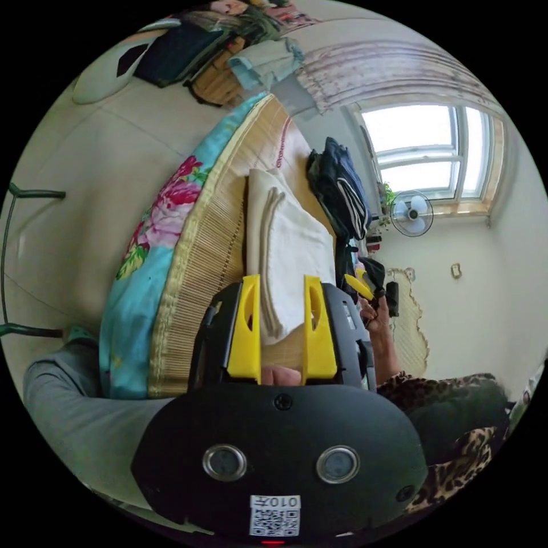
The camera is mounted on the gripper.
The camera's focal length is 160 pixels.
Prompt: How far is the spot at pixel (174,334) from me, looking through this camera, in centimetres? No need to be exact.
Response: 17 cm

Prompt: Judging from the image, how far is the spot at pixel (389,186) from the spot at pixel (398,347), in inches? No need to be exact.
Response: 96 in

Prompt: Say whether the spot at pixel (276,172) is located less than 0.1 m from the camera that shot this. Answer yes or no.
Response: No

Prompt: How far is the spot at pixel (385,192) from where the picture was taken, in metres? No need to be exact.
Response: 1.88 m

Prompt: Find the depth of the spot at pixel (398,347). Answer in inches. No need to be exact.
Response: 70 in

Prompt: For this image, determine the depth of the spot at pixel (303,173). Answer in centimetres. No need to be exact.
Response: 56 cm

